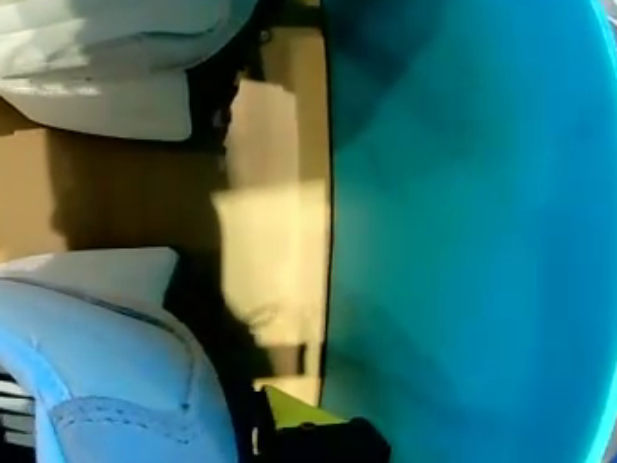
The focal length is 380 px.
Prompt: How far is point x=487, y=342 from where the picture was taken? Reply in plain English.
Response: The depth is 87 mm.

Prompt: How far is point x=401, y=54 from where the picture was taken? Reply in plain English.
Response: The depth is 122 mm.

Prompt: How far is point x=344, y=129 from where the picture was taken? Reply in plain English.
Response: The depth is 165 mm.

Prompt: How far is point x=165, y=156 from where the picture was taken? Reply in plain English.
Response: The depth is 149 mm.

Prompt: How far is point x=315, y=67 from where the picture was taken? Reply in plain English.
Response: The depth is 175 mm.

